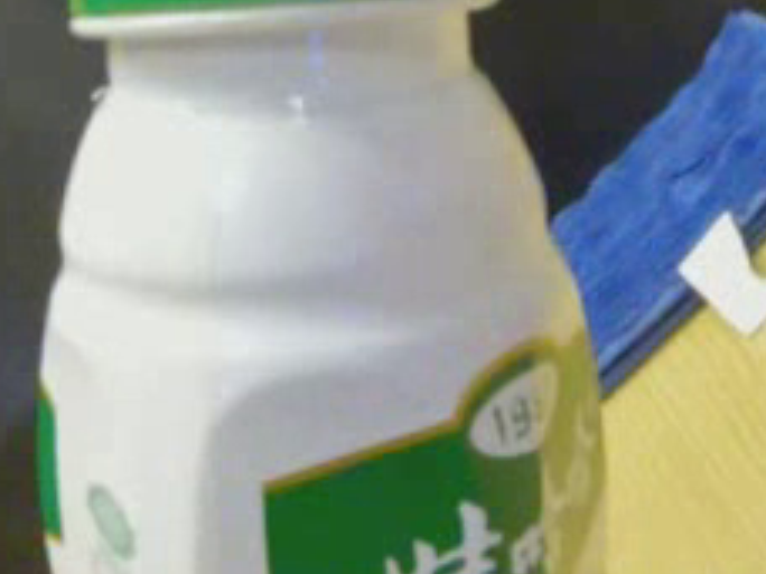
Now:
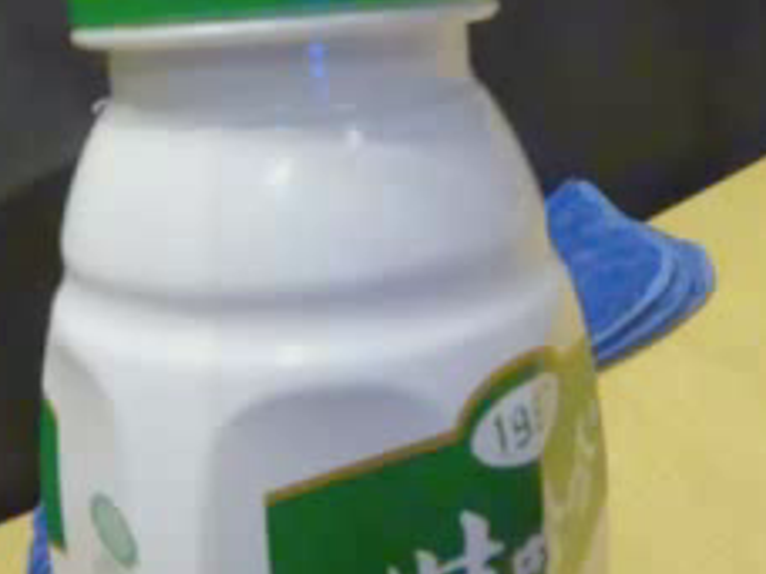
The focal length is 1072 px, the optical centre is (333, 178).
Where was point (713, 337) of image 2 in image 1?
out of view
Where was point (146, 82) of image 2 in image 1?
moved
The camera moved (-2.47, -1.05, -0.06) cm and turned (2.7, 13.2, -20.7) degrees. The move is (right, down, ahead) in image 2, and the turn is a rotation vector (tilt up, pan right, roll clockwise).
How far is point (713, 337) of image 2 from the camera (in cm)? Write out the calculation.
Match in image 1: out of view, so can't triangulate
Depth ≈ 42.5 cm
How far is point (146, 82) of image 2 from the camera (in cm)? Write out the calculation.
Match in image 1: it moved, so can't triangulate
Depth ≈ 9.2 cm
